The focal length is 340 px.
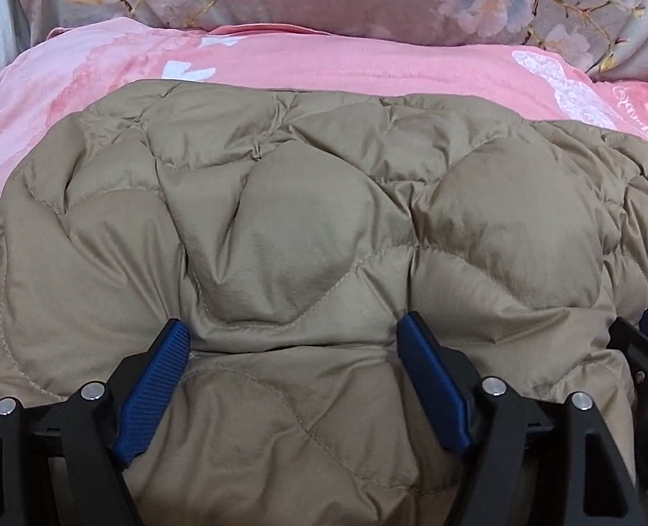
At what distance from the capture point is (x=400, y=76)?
35.6 centimetres

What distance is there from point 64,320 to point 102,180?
0.065m

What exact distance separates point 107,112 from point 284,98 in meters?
0.113

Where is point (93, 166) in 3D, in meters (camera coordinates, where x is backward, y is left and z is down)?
(-0.126, 0.107, -0.043)

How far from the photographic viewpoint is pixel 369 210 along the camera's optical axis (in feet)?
0.401

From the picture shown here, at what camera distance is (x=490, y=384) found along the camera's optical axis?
0.074 m

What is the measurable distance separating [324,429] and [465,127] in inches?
5.76

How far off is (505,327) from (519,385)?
0.065 feet

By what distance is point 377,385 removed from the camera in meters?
0.101

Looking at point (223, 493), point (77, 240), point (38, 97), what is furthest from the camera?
point (38, 97)

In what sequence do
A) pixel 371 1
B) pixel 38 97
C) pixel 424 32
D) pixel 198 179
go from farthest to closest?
pixel 424 32 > pixel 371 1 > pixel 38 97 > pixel 198 179

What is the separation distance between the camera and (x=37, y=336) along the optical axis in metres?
0.082

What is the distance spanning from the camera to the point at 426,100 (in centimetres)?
17.5

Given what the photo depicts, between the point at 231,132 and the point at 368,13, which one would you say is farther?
the point at 368,13

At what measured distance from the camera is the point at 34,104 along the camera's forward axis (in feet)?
1.017

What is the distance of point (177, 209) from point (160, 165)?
0.032 meters

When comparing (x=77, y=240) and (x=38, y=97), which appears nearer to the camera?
(x=77, y=240)

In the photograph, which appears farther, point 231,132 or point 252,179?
point 231,132

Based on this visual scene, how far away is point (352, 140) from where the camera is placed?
143 mm

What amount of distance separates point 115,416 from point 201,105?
0.166 meters

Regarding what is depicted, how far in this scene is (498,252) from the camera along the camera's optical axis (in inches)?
4.15

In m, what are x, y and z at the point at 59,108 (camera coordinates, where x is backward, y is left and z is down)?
(-0.320, 0.357, -0.203)

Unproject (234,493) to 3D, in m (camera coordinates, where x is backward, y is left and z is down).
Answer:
(-0.078, 0.023, 0.067)
